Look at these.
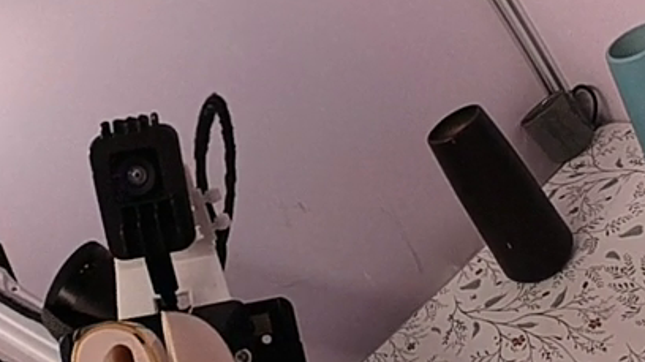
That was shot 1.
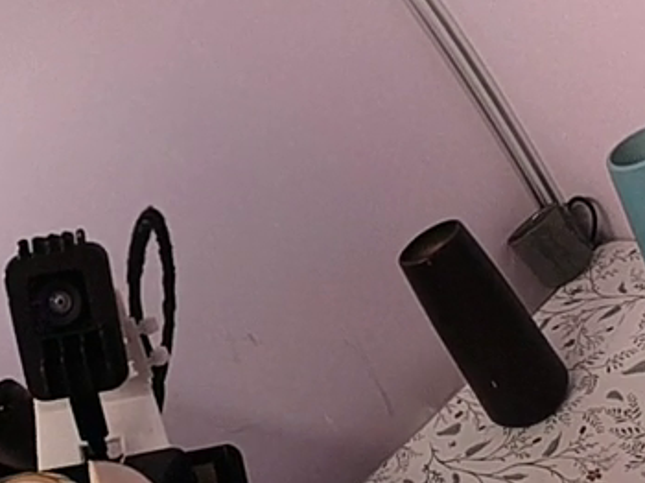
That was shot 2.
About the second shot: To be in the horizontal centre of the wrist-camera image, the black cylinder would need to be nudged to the left.
